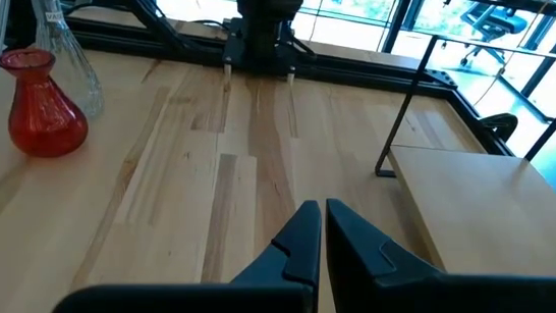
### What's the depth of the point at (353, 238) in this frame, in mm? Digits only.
75

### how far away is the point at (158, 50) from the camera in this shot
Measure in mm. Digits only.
554

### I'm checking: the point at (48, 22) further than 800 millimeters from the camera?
no

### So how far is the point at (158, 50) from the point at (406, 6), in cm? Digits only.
242.7

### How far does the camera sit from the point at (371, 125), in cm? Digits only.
51.0

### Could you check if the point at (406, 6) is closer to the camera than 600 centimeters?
yes

